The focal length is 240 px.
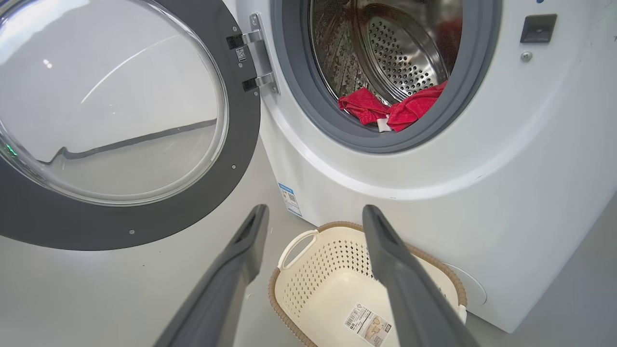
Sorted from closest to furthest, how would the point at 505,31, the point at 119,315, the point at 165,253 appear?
the point at 505,31 → the point at 119,315 → the point at 165,253

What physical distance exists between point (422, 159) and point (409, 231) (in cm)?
14.1

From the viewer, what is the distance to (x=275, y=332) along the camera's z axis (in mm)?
515

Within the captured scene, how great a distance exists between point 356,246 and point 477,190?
29.0 centimetres

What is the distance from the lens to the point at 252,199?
0.903m

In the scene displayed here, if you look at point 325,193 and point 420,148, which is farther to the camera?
point 325,193

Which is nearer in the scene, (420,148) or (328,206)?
(420,148)

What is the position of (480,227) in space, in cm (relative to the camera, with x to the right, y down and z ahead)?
(23.5, 4.5, 31.9)

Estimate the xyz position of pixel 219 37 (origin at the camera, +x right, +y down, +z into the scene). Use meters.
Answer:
(-0.159, -0.276, 0.399)

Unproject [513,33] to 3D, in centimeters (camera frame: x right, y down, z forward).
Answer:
(18.7, -15.0, 20.3)

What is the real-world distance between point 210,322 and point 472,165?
335 millimetres

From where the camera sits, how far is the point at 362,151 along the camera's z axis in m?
0.419

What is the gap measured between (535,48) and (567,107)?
0.060 meters

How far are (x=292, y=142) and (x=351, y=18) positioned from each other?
42.3 centimetres

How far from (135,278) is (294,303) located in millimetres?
554

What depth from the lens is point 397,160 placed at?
37.8 cm

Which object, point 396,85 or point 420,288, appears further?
point 396,85

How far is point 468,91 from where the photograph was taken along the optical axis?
0.255m

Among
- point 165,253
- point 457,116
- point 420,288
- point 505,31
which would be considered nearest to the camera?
point 420,288

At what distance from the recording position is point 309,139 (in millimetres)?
505

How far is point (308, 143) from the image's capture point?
0.515 meters

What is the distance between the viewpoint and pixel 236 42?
419mm

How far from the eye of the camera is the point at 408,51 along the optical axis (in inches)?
24.46
